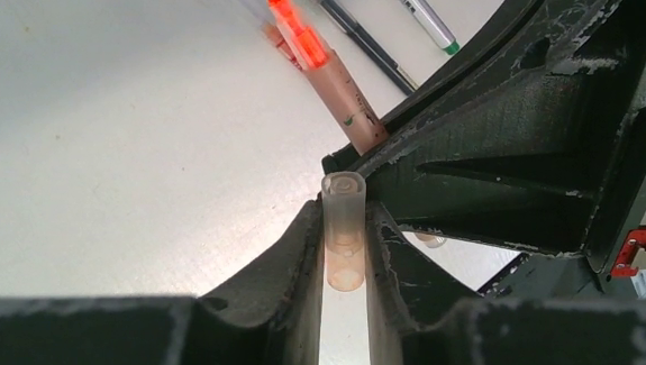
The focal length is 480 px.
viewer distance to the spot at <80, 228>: 9.5 inches
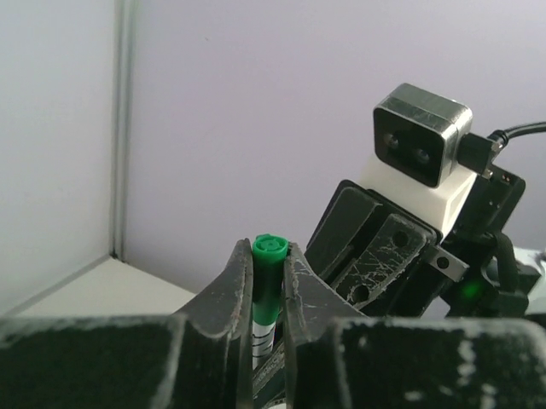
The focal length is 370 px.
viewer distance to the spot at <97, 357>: 1.3 inches
